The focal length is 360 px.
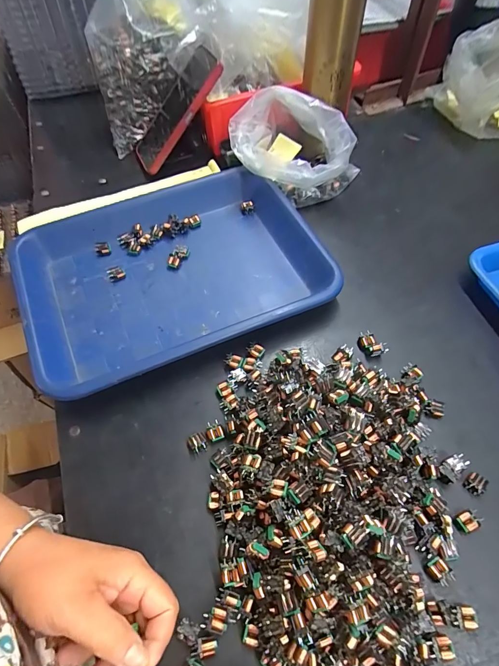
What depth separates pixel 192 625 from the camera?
0.237 meters

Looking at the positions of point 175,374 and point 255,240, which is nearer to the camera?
point 175,374

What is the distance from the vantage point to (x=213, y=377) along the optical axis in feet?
1.230

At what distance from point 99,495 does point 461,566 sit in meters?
0.316

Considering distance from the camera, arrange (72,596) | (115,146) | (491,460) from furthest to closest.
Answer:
(115,146) → (491,460) → (72,596)

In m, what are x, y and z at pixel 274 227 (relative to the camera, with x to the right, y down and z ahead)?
(0.032, -0.131, 0.499)

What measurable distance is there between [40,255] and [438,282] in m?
0.492

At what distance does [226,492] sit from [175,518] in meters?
0.054

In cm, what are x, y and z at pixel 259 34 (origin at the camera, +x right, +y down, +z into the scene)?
(1.3, -38.9, 55.5)

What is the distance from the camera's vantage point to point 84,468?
32.2 cm

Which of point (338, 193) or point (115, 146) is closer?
point (338, 193)

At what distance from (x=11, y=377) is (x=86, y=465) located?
102.0 cm

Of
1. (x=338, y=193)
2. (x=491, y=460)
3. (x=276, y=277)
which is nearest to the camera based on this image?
(x=491, y=460)

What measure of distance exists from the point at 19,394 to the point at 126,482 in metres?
1.034

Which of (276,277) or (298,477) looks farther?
(276,277)

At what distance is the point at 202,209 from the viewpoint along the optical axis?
1.704 feet

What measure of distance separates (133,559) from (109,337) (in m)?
0.249

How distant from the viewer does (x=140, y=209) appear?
49.0 centimetres

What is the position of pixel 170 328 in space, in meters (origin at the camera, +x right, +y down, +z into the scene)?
(-0.091, -0.001, 0.416)

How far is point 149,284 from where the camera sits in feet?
1.479

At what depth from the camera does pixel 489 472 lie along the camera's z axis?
1.031ft

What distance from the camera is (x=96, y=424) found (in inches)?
13.72

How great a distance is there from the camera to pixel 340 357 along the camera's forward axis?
13.87 inches
